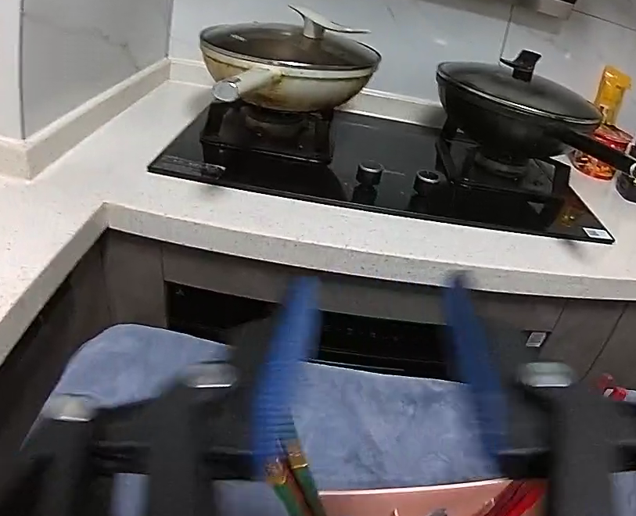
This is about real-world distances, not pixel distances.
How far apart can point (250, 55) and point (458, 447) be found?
0.59m

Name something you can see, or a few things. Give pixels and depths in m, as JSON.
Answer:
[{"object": "cream lidded wok", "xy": [290, 73], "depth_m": 0.668}, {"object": "blue-grey cloth", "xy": [376, 425], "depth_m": 0.452}, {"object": "black lidded wok", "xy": [517, 112], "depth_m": 0.676}]

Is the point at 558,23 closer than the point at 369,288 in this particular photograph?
No

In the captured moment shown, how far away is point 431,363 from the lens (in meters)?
0.73

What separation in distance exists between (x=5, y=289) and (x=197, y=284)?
28.8 cm

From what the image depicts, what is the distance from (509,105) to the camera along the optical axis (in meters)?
0.67

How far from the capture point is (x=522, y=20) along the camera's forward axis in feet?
3.06

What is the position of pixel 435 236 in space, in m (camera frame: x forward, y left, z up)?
(0.656, -0.162, 0.028)

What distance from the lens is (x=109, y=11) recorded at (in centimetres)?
70.6

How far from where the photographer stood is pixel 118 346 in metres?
0.48

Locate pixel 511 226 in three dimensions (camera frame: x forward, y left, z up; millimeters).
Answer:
(699, -296, 42)

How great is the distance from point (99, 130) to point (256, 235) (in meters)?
0.40

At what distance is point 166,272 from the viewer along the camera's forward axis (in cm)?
66.4

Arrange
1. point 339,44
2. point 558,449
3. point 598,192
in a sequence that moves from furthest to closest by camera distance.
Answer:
1. point 598,192
2. point 339,44
3. point 558,449

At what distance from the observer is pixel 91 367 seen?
447mm

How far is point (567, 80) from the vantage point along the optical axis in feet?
3.28

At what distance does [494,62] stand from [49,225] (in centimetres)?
97.3

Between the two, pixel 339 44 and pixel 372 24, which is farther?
pixel 372 24
